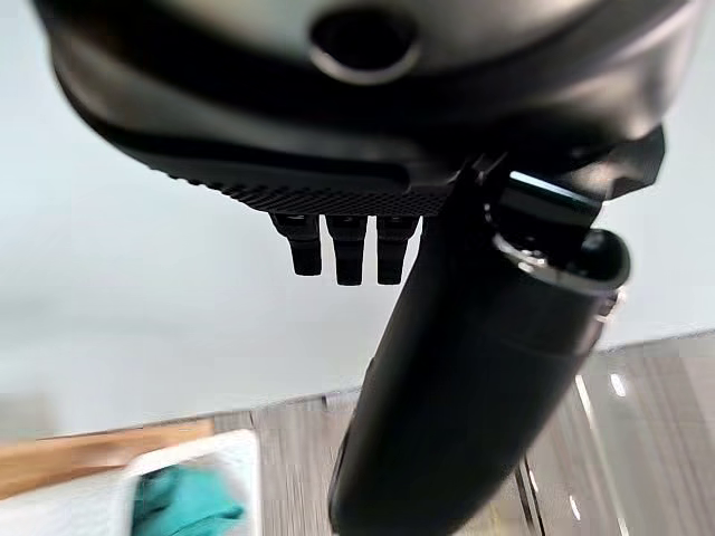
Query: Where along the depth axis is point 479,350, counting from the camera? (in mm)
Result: 71
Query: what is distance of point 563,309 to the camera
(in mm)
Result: 64
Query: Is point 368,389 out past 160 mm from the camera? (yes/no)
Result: no
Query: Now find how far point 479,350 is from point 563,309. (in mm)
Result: 18
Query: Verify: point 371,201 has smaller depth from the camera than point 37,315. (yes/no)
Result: yes
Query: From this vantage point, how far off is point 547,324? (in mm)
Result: 65
